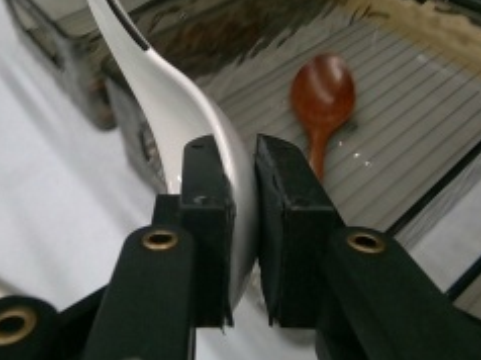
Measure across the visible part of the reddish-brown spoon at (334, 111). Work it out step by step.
True size ≈ 3.7 cm
Opposite edges: (301, 123), (355, 105)
Size in pixels = √((355 - 301)² + (123 - 105)²) = 57 px
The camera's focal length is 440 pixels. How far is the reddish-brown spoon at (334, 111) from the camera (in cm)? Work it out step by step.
Depth = focal length × true size / size in pixels = 440 × 3.7 / 57 = 28.6 cm
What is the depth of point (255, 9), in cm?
28.0
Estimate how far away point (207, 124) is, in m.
0.100
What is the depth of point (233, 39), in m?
0.283
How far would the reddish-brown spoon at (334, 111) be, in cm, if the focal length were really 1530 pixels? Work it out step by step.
Depth = focal length × true size / size in pixels = 1530 × 3.7 / 57 = 99.3 cm
